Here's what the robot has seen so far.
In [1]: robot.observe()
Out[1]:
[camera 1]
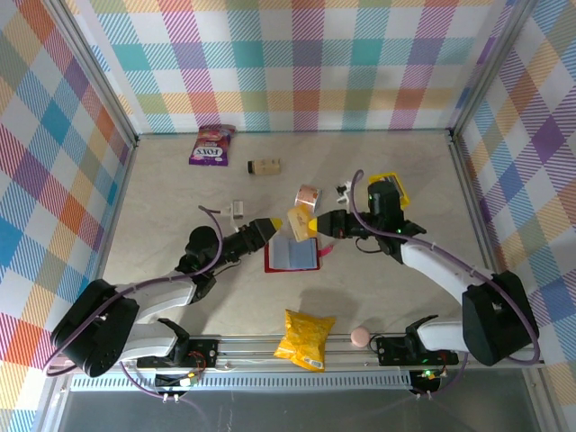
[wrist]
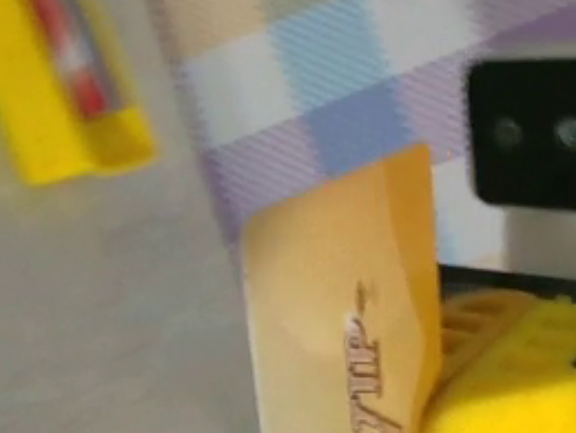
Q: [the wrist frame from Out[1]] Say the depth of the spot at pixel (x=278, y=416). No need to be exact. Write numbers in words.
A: twelve centimetres
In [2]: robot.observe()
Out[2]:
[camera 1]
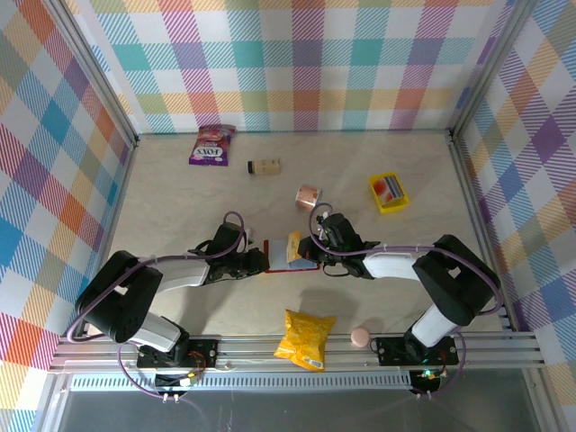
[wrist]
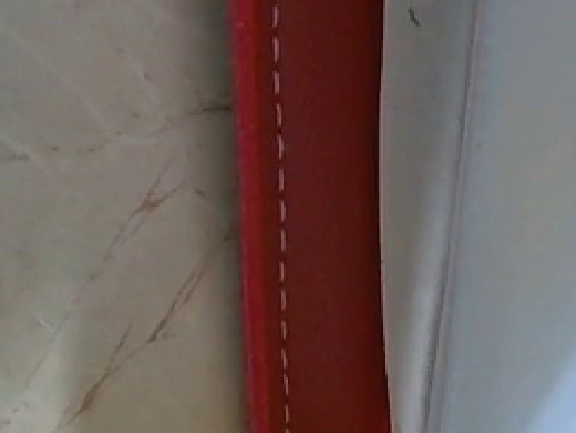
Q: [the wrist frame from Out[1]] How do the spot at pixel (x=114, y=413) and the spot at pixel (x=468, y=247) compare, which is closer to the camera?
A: the spot at pixel (x=114, y=413)
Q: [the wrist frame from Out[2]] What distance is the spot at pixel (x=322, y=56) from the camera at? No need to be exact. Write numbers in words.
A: nine centimetres
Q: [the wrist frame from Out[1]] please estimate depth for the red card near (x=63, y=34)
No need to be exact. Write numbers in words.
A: forty-seven centimetres
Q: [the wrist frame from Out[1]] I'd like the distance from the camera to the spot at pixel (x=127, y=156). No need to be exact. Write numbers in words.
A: fifty centimetres
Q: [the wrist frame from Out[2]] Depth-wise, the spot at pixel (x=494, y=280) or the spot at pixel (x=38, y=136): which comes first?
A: the spot at pixel (x=38, y=136)
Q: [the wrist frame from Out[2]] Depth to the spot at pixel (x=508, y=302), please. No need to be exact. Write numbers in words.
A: ten centimetres
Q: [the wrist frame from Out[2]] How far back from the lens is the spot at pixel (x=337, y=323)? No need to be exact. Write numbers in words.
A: nine centimetres
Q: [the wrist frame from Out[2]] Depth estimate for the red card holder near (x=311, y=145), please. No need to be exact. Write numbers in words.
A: nine centimetres
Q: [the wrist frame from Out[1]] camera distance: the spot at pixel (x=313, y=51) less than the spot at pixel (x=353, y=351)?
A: no
